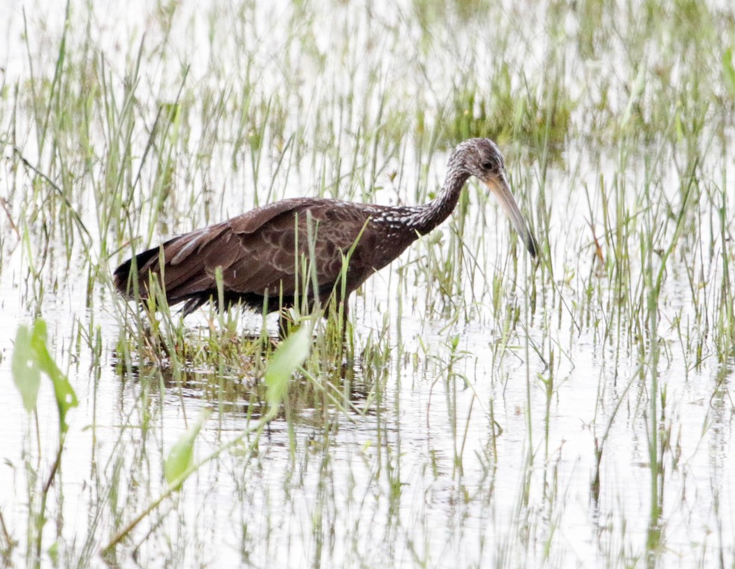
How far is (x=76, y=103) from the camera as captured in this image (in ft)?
53.4

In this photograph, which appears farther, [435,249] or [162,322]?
[435,249]

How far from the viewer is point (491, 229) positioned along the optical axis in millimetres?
15389

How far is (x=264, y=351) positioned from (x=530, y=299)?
1.87 meters

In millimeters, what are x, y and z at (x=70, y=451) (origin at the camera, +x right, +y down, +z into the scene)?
(-944, 531, 8832)

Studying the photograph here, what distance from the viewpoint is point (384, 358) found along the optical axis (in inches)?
445

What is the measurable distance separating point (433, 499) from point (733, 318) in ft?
12.5

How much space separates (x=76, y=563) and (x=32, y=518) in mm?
462

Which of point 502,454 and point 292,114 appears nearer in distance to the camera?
point 502,454

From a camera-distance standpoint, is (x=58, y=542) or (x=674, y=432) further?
(x=674, y=432)

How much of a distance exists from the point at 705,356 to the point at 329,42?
390 inches

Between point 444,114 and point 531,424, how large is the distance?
7465 mm

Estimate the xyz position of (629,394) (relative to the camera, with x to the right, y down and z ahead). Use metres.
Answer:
(1.03, 0.43, 10.96)

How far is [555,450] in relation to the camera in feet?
30.9

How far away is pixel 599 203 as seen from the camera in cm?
1634

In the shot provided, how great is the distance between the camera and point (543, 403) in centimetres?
1067

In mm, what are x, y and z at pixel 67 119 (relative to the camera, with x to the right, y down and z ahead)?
(-1566, -863, 14465)

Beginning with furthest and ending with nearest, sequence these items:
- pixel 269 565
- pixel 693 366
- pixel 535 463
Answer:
pixel 693 366 → pixel 535 463 → pixel 269 565

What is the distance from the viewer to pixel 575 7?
22.8m

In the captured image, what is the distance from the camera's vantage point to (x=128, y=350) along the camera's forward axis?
9.61 m

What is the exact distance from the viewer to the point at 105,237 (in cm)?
1192

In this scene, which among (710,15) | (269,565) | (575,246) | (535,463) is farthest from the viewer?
(710,15)

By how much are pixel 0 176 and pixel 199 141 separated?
4.30 ft
